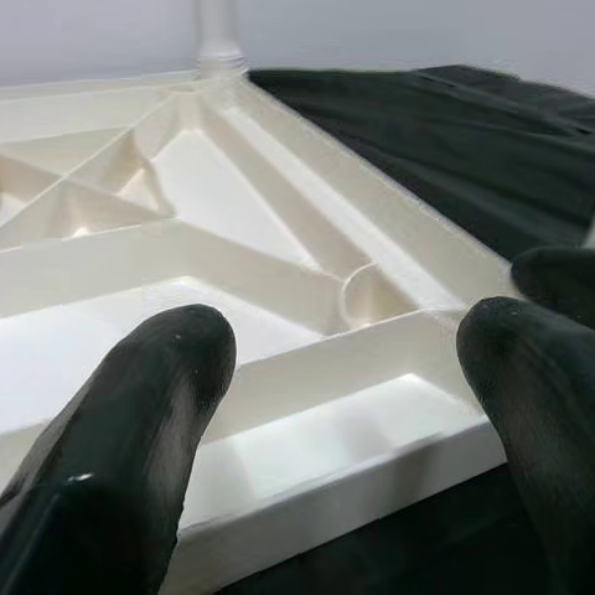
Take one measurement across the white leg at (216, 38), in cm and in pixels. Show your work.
Actual size ≈ 3.4 cm
Edges: (199, 39), (236, 37)
Size in pixels = √((236 − 199)² + (39 − 37)²) = 37 px
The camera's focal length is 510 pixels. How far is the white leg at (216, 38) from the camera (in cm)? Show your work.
Distance from the camera = focal length × actual size / size in pixels = 510 × 3.4 / 37 = 46.9 cm
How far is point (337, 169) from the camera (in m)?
0.285
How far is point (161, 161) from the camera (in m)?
0.336
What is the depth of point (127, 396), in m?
0.065
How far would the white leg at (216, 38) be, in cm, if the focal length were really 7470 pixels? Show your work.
Distance from the camera = focal length × actual size / size in pixels = 7470 × 3.4 / 37 = 686.4 cm
